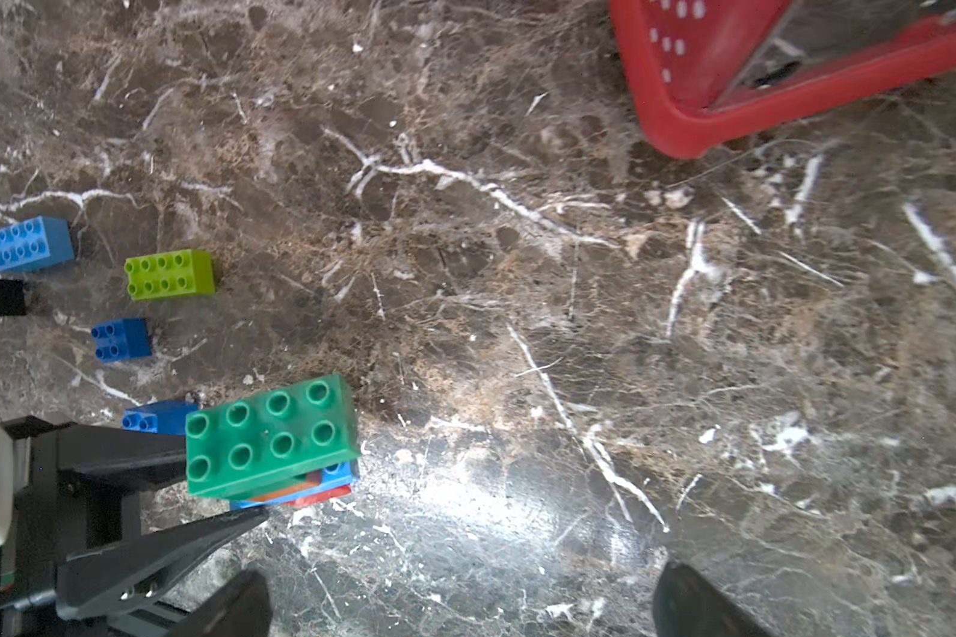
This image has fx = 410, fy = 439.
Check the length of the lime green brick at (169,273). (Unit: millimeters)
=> 70 millimeters
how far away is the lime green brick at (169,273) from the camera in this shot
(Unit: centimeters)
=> 32.2 centimeters
